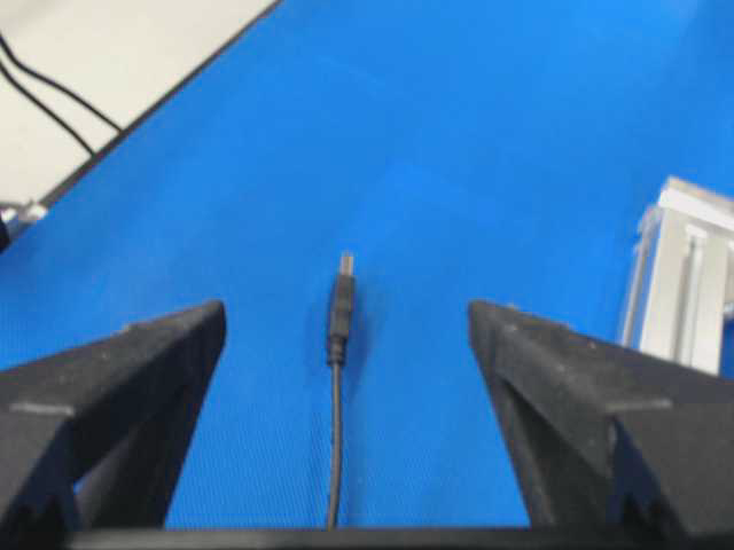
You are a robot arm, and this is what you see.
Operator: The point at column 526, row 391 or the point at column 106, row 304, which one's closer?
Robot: The point at column 526, row 391.
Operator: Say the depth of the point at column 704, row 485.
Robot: 68 millimetres.
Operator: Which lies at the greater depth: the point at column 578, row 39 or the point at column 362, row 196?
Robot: The point at column 578, row 39.
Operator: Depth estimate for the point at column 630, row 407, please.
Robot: 82 millimetres.
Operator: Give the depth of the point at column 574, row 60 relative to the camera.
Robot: 427 millimetres.
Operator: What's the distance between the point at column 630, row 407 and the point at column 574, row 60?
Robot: 384 millimetres.
